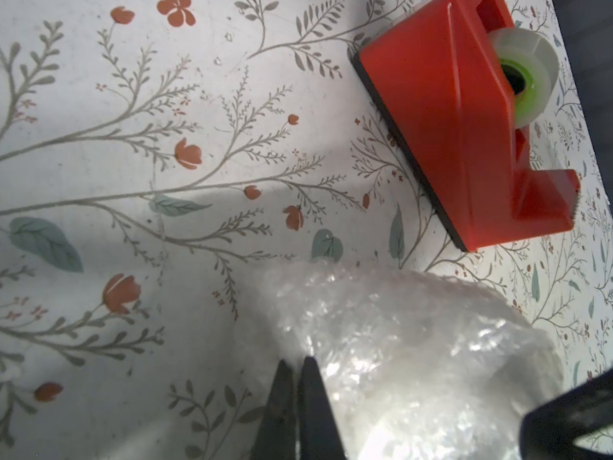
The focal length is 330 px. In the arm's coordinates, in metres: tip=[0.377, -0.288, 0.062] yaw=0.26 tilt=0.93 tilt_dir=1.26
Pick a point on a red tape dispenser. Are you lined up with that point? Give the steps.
Red tape dispenser: at (453, 112)
Going straight down, the gripper lands at: (228, 351)
Offset right in the picture: about 0.106 m
Offset up in the picture: about 0.110 m
Picture right, in the arm's axes = (cos(yaw), sin(yaw)) = (cos(0.26), sin(0.26)) = (0.966, 0.257)
Picture up, in the arm's axes = (-sin(yaw), cos(yaw)) = (-0.257, 0.966)
Move = offset right * picture right + offset up * picture up = 0.106 * (0.966, 0.257) + 0.110 * (-0.257, 0.966) = (0.074, 0.134) m
Target = tip + move = (0.377, -0.288) + (0.074, 0.134) = (0.451, -0.154) m
Length of the move = sqrt(0.074^2 + 0.134^2) = 0.153 m
Lined up (within 0.02 m)? 0.153 >= 0.02, so no
